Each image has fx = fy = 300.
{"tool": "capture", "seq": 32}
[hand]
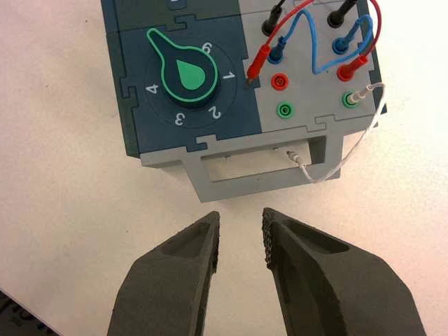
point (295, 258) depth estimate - 9.4 cm.
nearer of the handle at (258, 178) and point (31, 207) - The handle at (258, 178).
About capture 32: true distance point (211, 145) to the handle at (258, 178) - 4.6 cm.
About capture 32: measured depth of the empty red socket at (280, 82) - 23.8 cm.
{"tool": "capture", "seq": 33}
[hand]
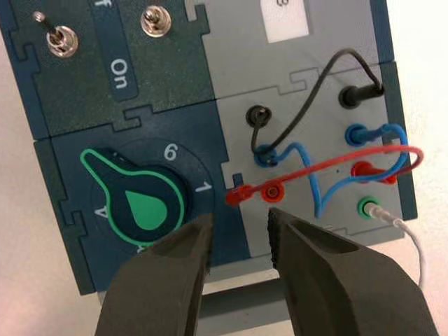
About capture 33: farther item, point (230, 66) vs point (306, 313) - Point (230, 66).
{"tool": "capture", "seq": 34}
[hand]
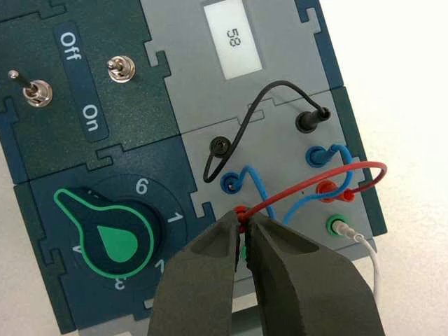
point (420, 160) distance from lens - 27.4 cm.
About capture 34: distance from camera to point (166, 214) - 18.4 cm.
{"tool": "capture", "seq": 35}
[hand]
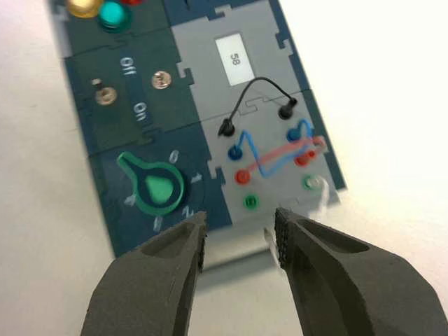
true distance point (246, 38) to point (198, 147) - 11.5 cm.
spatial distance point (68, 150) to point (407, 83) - 42.2 cm.
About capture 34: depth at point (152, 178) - 18.4 cm.
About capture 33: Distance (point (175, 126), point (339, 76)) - 9.9 cm.
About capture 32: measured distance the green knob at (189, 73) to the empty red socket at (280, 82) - 7.4 cm.
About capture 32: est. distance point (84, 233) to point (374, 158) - 32.6 cm.
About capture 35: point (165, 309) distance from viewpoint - 6.9 cm.
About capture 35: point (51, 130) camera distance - 35.8 cm.
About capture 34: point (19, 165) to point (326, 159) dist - 18.6 cm.
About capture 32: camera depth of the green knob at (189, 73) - 21.4 cm.
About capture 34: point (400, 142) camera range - 27.3 cm.
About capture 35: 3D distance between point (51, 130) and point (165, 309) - 35.7 cm.
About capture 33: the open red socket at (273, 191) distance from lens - 17.7 cm.
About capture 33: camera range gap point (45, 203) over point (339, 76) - 8.9 cm.
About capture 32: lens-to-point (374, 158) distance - 33.2 cm.
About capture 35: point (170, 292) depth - 7.2 cm.
